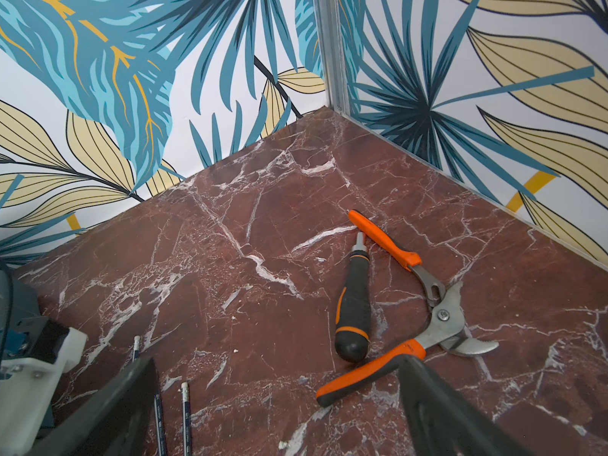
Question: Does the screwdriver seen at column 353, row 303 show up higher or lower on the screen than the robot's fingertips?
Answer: Higher.

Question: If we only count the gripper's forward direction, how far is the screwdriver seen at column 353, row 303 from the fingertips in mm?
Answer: 145 mm.

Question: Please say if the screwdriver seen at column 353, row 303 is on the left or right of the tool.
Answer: Right.

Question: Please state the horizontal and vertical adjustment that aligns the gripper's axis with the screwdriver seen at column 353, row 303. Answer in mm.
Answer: Right 81 mm, down 102 mm.

